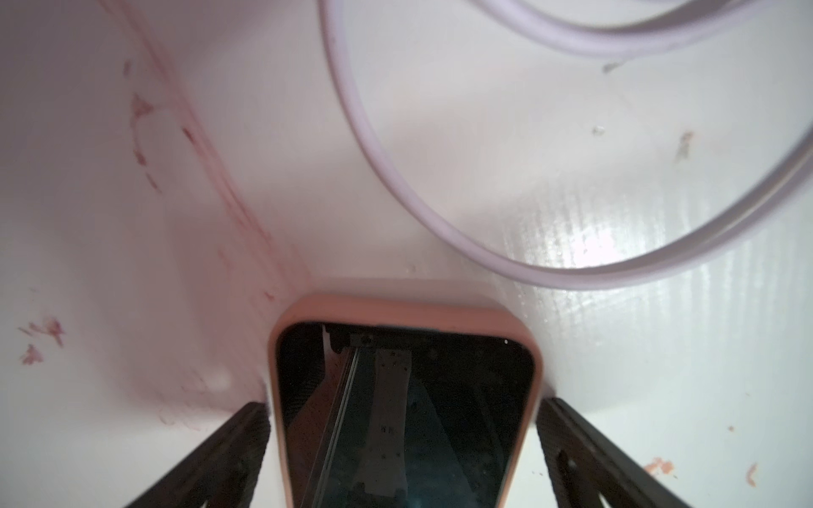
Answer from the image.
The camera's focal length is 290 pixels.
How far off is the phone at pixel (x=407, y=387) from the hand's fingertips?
1.9cm
